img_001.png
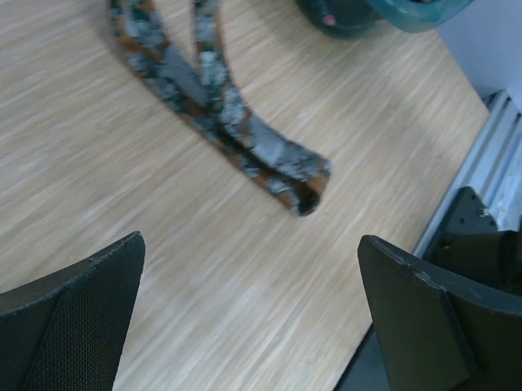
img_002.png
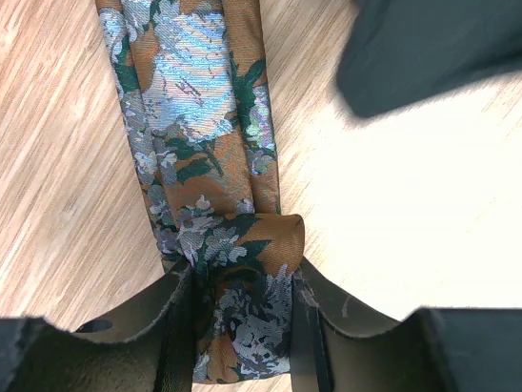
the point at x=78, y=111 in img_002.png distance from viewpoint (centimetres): 14
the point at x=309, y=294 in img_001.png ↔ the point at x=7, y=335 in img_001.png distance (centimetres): 24
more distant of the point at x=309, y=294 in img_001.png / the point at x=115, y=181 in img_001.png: point at x=309, y=294 in img_001.png
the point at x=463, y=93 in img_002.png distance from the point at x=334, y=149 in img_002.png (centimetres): 5
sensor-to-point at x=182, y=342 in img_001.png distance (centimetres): 23
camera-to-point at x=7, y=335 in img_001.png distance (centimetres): 7
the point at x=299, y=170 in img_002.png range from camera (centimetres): 15
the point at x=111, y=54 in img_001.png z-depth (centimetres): 25
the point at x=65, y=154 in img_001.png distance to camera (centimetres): 22
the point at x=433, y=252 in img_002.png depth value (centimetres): 15
